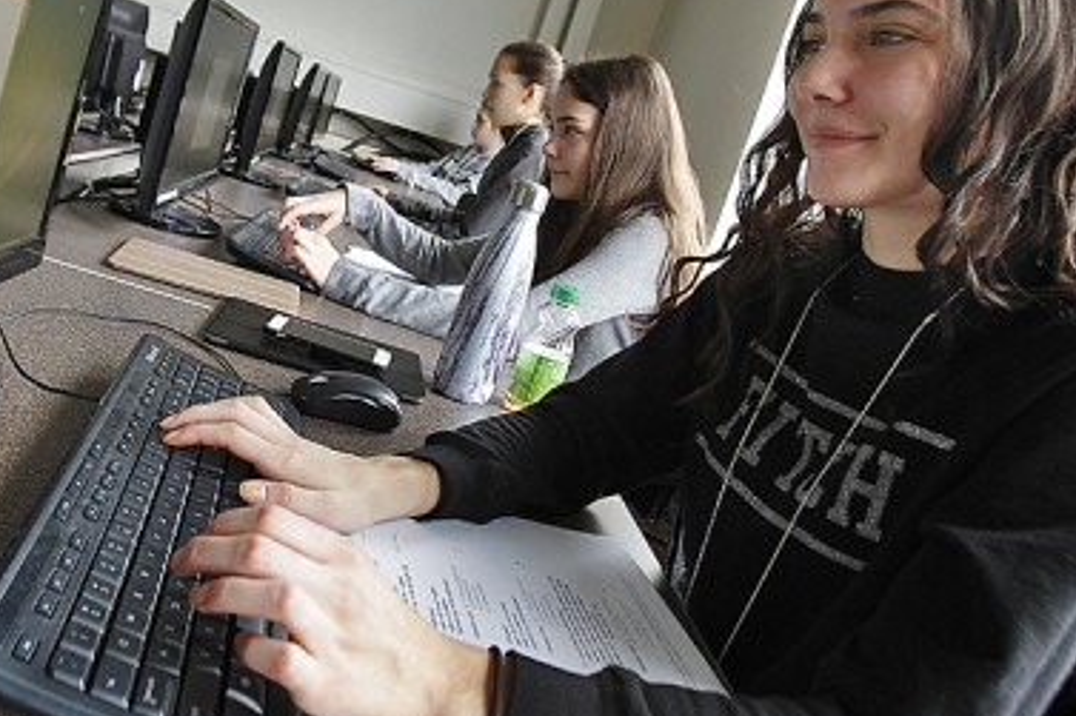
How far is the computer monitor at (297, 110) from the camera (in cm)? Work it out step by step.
Edges: (311, 64), (288, 154)
Real size ≈ 38.4 cm
Apparent size = sqrt((311 - 288)^2 + (154 - 64)^2) = 93 px
Focal length ≈ 1010 px
Depth = focal length * real size / apparent size = 1010 * 38.4 / 93 = 417.0 cm
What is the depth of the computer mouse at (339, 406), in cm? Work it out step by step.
Edges: (291, 384), (402, 413)
Real size ≈ 11.1 cm
Apparent size = sqrt((402 - 291)^2 + (413 - 384)^2) = 115 px
Depth = focal length * real size / apparent size = 1010 * 11.1 / 115 = 97.5 cm
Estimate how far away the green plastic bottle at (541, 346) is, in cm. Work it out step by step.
Edges: (559, 283), (524, 408)
Real size ≈ 16.3 cm
Apparent size = sqrt((559 - 524)^2 + (408 - 283)^2) = 130 px
Depth = focal length * real size / apparent size = 1010 * 16.3 / 130 = 126.6 cm
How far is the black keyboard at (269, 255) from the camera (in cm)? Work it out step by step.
Edges: (268, 209), (311, 292)
Real size ≈ 15.8 cm
Apparent size = sqrt((311 - 268)^2 + (292 - 209)^2) = 93 px
Depth = focal length * real size / apparent size = 1010 * 15.8 / 93 = 171.6 cm
